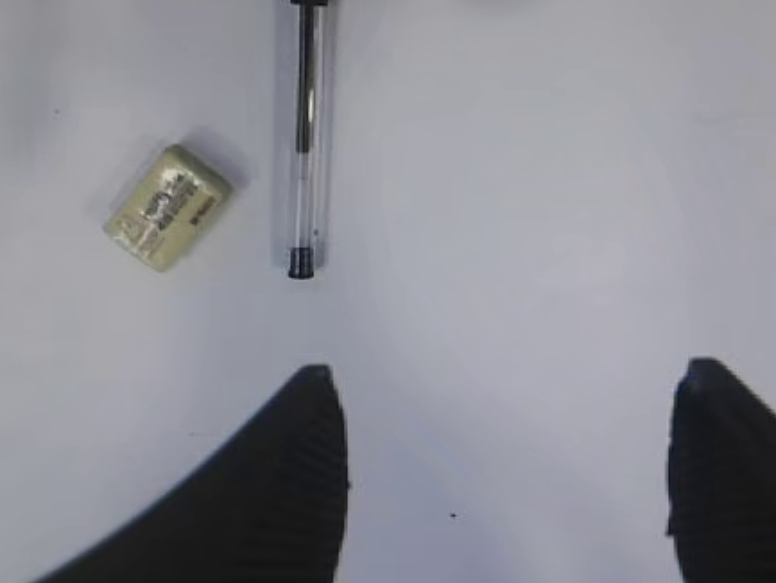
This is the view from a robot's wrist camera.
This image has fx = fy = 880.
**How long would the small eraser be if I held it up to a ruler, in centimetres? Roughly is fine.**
3 cm

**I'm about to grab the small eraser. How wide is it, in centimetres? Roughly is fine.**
2 cm

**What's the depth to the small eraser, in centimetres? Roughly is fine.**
26 cm

